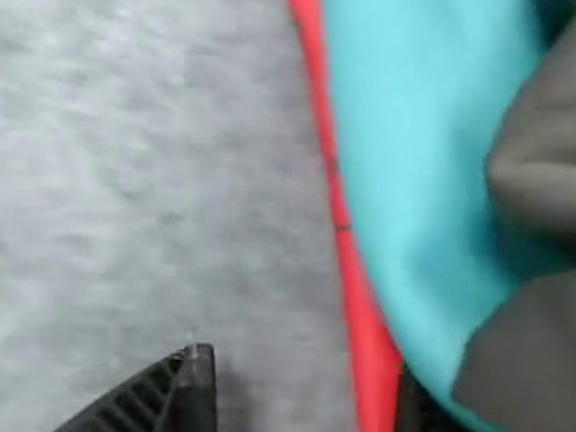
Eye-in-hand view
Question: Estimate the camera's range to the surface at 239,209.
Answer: About 14.3 cm.

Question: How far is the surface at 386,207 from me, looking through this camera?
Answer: About 13.0 cm.

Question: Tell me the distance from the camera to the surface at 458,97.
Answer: About 13.8 cm.

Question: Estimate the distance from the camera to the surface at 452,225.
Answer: About 12.9 cm.

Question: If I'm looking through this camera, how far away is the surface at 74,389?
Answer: About 12.4 cm.

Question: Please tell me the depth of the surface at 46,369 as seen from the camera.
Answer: About 12.2 cm.

